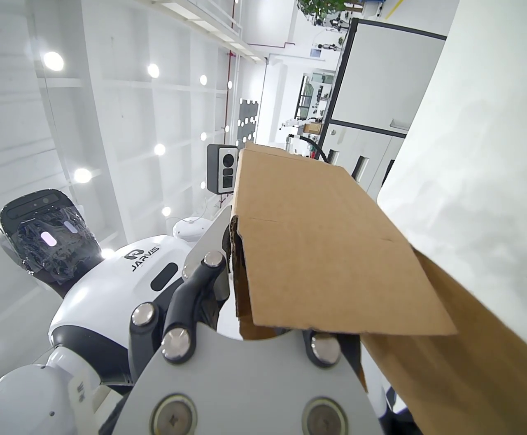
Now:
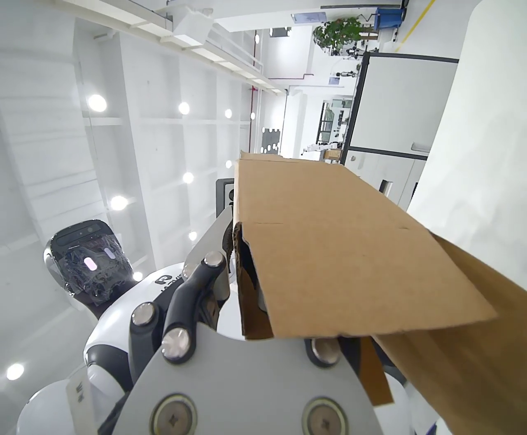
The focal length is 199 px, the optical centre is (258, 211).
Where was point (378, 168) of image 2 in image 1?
[357, 143]
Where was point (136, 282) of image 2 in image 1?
[103, 258]
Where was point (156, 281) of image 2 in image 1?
[126, 256]
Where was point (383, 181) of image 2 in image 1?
[361, 157]
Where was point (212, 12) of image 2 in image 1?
out of view
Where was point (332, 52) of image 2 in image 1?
[315, 21]
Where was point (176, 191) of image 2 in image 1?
[146, 163]
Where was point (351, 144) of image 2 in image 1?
[333, 117]
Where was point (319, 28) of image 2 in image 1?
out of view
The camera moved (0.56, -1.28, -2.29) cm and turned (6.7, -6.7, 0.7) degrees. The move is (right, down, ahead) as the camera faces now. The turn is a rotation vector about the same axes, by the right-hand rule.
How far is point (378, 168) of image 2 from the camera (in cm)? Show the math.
Match in image 1: (357, 143)
Lens distortion: small
With the camera's turn undone = (357, 143) rotated by (-6.7, 6.7, -0.7) degrees = (383, 163)
Shift in x = 383 − 378 = 5 px, too small to triangulate
Depth ≈ 89.8 cm
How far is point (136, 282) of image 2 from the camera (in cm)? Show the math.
Match in image 1: (103, 258)
Lens distortion: small
With the camera's turn undone = (103, 258) rotated by (-6.7, 6.7, -0.7) degrees = (134, 280)
Shift in x = 134 − 136 = -2 px, too small to triangulate
Depth ≈ 53.5 cm
